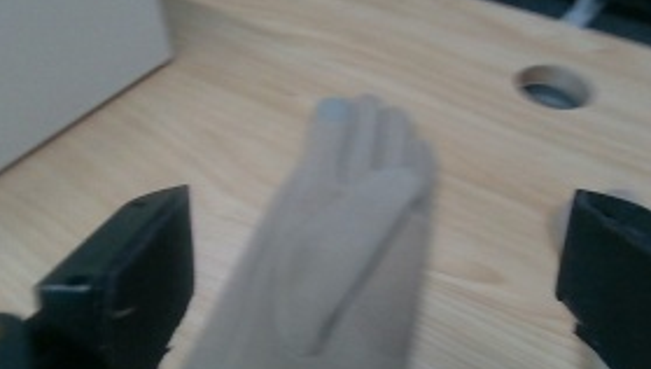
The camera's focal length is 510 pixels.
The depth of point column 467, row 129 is 31 cm.
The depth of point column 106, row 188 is 28 cm.
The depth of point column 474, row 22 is 40 cm.
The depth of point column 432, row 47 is 38 cm.
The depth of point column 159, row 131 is 31 cm.
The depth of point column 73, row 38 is 29 cm.
